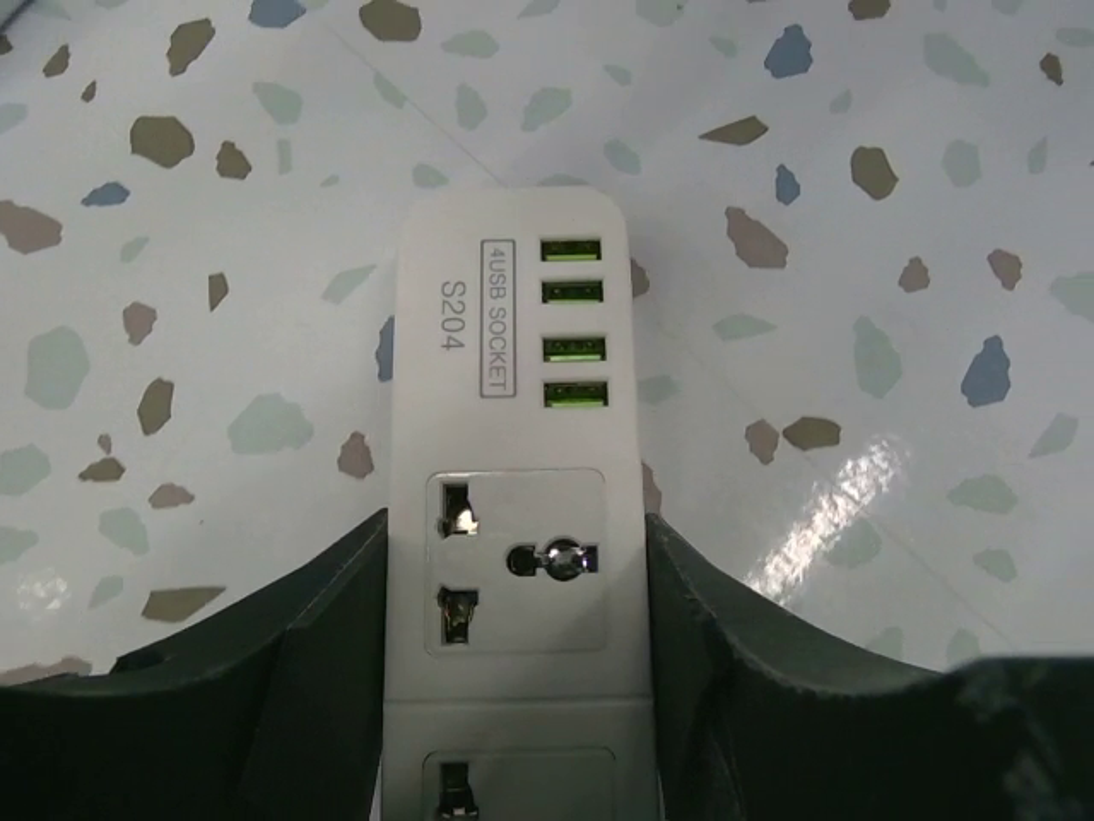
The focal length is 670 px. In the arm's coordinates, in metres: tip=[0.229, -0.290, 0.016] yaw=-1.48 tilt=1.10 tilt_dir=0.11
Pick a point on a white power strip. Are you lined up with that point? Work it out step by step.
White power strip: at (513, 394)
Spot straight below the gripper: (521, 526)
Offset right in the picture ~ 0.000 m
Offset up in the picture ~ 0.023 m
Picture right, in the arm's axes = (cos(yaw), sin(yaw)) = (cos(-1.48), sin(-1.48)) = (0.091, -0.996)
Picture up, in the arm's axes = (-sin(yaw), cos(yaw)) = (0.996, 0.091)
Move = offset right * picture right + offset up * picture up = 0.000 * (0.091, -0.996) + 0.023 * (0.996, 0.091) = (0.023, 0.002) m
Target = tip + move = (0.229, -0.290) + (0.023, 0.002) = (0.252, -0.288) m
Distance to move = sqrt(0.023**2 + 0.002**2) = 0.023 m
Lined up (within 0.02 m)? 0.023 >= 0.02, so no
